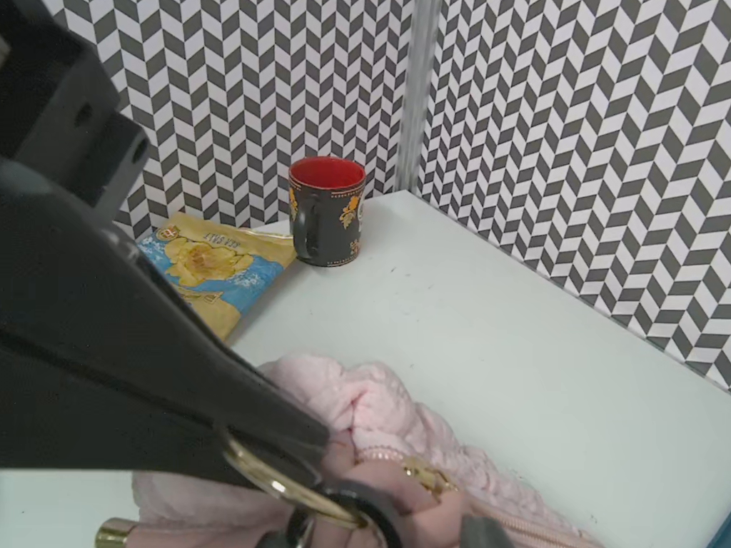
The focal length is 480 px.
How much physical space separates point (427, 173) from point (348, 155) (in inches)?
5.45

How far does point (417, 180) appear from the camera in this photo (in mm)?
843

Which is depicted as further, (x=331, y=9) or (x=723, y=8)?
(x=331, y=9)

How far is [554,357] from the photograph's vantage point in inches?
22.22

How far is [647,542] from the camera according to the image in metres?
0.401

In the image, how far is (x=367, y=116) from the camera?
77.9cm

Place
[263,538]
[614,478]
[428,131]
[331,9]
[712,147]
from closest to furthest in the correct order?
[263,538] → [614,478] → [712,147] → [331,9] → [428,131]

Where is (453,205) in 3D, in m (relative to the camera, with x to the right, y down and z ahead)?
(0.141, -0.104, 0.793)

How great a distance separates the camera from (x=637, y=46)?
1.722 ft

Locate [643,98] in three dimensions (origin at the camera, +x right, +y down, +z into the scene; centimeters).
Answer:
(29.6, -17.7, 53.4)

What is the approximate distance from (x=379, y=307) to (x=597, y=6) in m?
0.398

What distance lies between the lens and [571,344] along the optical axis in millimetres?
588

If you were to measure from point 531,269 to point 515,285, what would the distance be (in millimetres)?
52

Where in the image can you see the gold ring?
(277, 489)

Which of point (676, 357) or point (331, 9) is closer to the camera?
point (676, 357)

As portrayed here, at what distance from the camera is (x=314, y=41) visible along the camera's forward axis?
25.95 inches

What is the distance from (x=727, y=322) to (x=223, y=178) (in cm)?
61.8

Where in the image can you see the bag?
(372, 407)

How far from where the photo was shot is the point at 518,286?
0.675 meters
